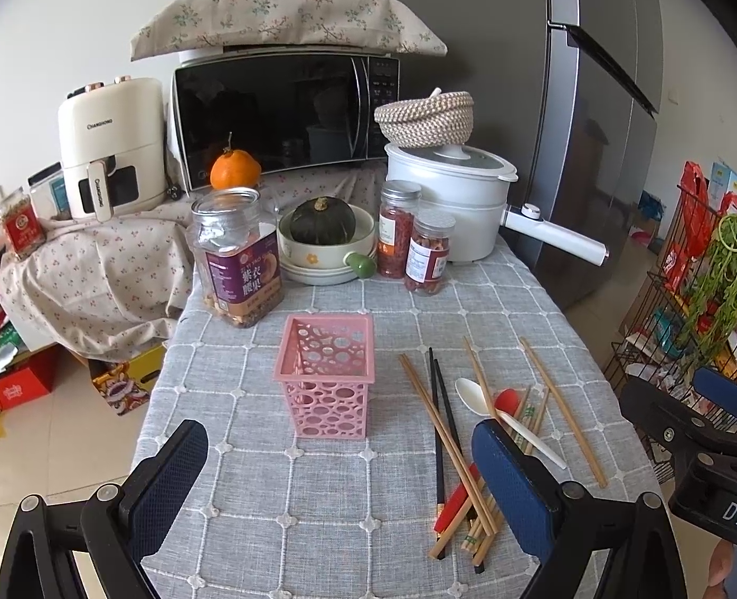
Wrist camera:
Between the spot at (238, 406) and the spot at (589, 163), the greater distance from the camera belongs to the spot at (589, 163).
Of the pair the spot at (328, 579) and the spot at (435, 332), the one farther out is the spot at (435, 332).
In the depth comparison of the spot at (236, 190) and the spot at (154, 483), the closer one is the spot at (154, 483).
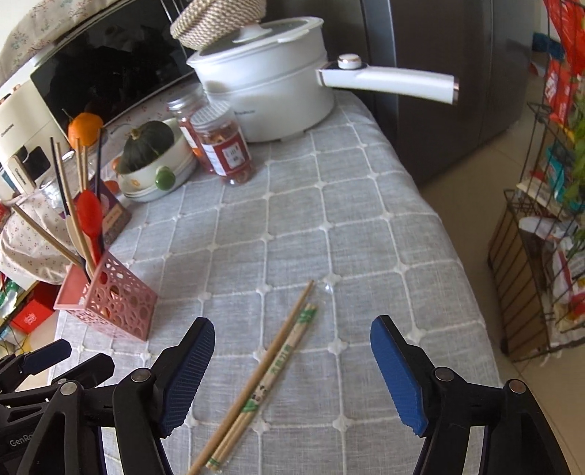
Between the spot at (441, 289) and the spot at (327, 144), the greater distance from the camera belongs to the spot at (327, 144).
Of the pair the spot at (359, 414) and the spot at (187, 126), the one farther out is the spot at (187, 126).
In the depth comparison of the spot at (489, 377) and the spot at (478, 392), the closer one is the spot at (478, 392).
